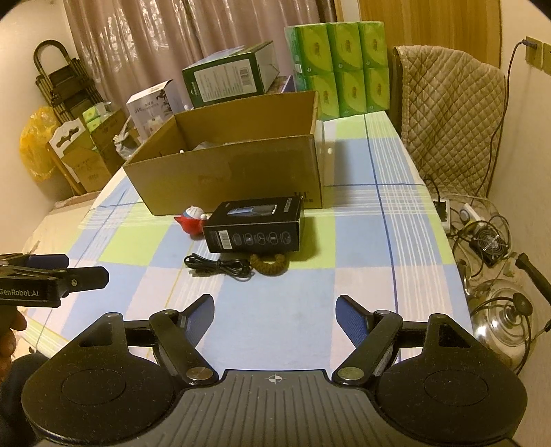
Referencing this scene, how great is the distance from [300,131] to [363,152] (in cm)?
13.8

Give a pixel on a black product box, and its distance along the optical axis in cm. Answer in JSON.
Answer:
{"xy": [256, 228], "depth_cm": 31.7}

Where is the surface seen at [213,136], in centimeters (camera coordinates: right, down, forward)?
(-14.1, -23.4, 54.9)

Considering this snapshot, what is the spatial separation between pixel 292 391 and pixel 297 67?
25.87 inches

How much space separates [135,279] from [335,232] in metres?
0.32

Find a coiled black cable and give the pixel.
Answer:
[220, 268]

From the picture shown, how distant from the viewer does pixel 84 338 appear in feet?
0.20

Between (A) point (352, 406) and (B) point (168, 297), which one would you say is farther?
(B) point (168, 297)

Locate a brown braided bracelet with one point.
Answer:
(270,265)

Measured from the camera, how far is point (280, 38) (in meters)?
1.18

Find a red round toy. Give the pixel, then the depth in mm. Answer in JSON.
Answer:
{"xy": [190, 219], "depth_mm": 383}

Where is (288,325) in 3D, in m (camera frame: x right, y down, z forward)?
(0.015, 0.098, 0.279)

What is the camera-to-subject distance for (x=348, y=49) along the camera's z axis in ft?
1.57

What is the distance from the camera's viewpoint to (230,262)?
33.7 cm

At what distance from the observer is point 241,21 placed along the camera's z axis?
1117mm

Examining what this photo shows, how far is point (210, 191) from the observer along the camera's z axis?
401mm

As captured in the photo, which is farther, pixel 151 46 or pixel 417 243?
pixel 151 46

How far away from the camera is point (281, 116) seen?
1.607ft

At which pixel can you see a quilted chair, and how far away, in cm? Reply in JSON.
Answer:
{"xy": [448, 120], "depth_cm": 60.8}

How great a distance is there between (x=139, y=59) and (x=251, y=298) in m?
1.88

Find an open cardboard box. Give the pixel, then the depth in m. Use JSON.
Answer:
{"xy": [234, 172], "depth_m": 0.365}

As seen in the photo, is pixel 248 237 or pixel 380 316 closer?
pixel 380 316

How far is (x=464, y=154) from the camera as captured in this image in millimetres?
665
